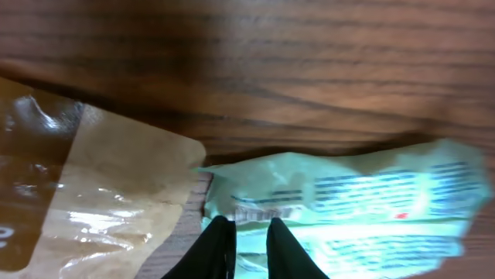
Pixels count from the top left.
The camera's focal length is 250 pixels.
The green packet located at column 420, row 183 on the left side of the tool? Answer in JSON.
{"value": false}
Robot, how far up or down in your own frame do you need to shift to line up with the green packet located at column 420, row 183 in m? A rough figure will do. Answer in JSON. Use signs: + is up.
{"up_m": 0.01}
